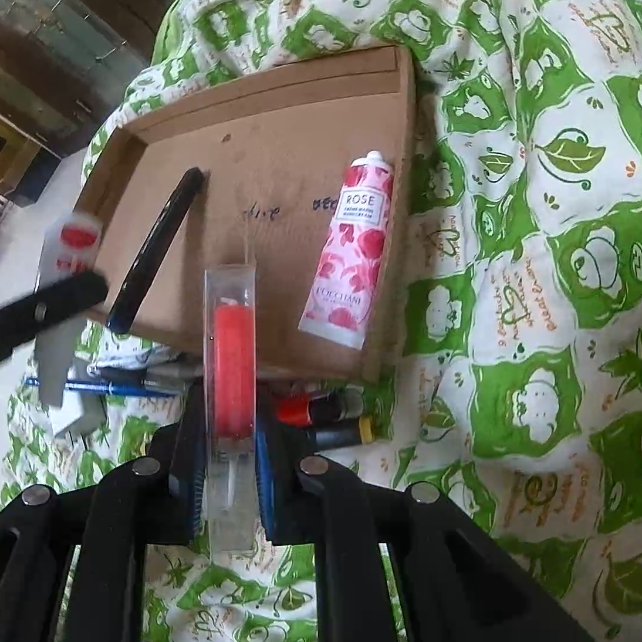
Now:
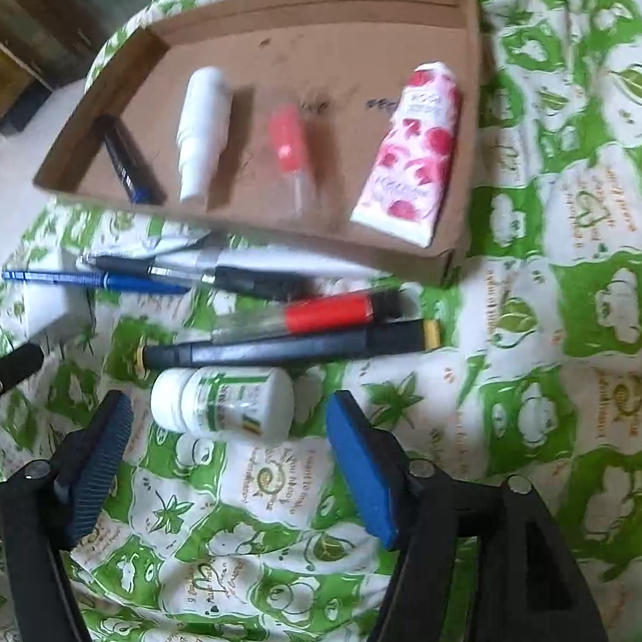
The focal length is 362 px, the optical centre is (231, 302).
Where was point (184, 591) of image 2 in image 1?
[189, 631]
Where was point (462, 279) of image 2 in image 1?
[397, 376]
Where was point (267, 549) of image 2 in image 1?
[245, 600]
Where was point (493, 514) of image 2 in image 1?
on the gripper
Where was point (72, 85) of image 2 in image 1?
[78, 153]
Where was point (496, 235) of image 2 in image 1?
[430, 331]
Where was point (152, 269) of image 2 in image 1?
[145, 380]
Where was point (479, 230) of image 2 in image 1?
[414, 327]
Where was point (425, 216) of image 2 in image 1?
[359, 323]
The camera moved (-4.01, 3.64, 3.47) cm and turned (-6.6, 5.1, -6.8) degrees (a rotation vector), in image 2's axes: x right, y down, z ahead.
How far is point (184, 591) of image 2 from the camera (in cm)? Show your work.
Match in image 1: (189, 631)
Lens distortion: too large to triangulate
Depth by eye ~ 13.8 cm
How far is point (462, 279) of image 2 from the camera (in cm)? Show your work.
Match in image 1: (397, 376)
Lens distortion: too large to triangulate
Depth by eye ~ 13.7 cm
